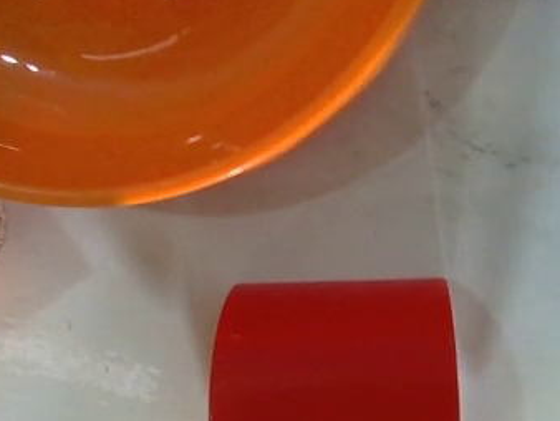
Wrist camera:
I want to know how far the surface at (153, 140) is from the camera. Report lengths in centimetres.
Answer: Roughly 8.6 cm.
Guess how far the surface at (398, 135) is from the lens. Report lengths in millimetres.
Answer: Roughly 92 mm.
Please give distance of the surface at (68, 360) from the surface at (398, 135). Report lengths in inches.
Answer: Roughly 2.4 in.
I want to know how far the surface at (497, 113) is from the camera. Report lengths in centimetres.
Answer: Roughly 9.0 cm.
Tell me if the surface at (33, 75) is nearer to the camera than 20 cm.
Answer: Yes.
